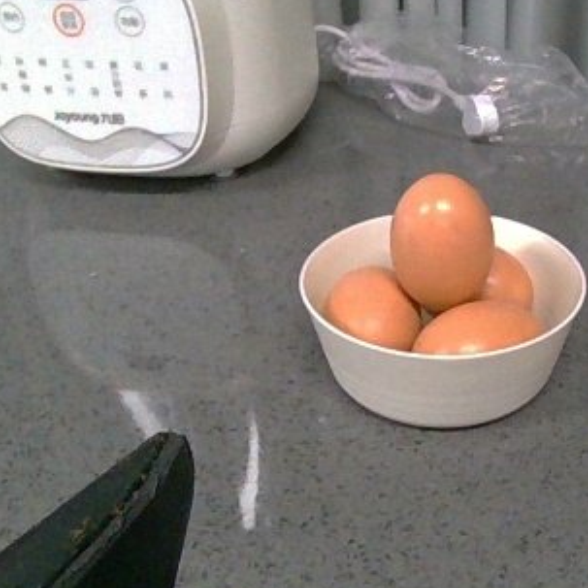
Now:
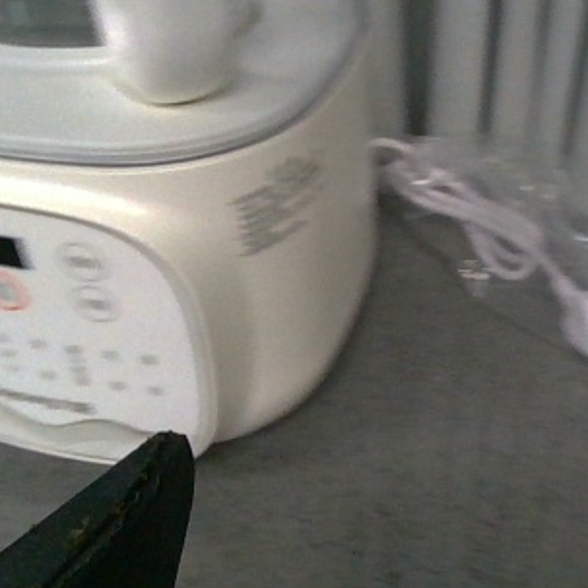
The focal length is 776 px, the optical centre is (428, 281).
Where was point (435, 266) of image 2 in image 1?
[368, 109]
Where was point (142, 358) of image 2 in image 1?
[160, 65]
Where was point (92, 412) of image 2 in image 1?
[123, 121]
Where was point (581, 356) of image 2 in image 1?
[474, 137]
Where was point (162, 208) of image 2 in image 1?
out of view
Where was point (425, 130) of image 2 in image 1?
[357, 20]
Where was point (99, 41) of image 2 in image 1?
out of view
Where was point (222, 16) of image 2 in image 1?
out of view
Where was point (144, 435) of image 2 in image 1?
[160, 138]
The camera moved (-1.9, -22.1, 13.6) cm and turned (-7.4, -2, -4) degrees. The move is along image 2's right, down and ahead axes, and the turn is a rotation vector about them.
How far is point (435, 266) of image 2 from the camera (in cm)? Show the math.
Match in image 1: (368, 109)
Lens distortion: small
Corrected for the turn = (368, 109) rotated by (7.4, 2, 4) degrees = (410, -2)
Shift in y = -2 - 266 = -268 px
Pixels from centre = -2 - 281 = -283 px
Depth = (focal length · move down - pixels from centre · move ahead) / shift = (776 · (-22.1) - (-283) · 13.6) / (-268) = (-17149.6 - (-3848.8)) / (-268) = -13300.8 / (-268) = 49.6 cm
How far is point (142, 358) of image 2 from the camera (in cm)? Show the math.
Match in image 1: (160, 65)
Lens distortion: small
Corrected for the turn = (160, 65) rotated by (7.4, 2, 4) degrees = (198, -63)
Shift in y = -63 - 358 = -421 px
Pixels from centre = -63 - 281 = -344 px
Depth = (focal length · move down - pixels from centre · move ahead) / shift = (776 · (-22.1) - (-344) · 13.6) / (-421) = (-17149.6 - (-4678.4)) / (-421) = -12471.2 / (-421) = 29.6 cm
